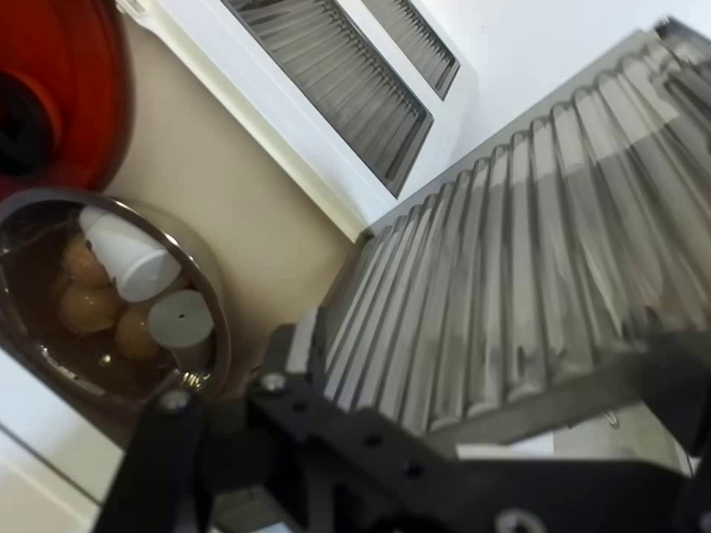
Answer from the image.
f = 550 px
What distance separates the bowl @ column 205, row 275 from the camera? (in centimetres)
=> about 35.9 centimetres
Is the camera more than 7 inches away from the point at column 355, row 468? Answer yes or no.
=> no
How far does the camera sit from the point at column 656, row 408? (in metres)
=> about 0.133 metres
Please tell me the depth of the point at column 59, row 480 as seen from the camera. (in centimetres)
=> about 14.5 centimetres
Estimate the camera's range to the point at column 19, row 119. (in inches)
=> about 14.5 inches
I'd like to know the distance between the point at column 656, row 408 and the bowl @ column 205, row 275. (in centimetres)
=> about 28.5 centimetres
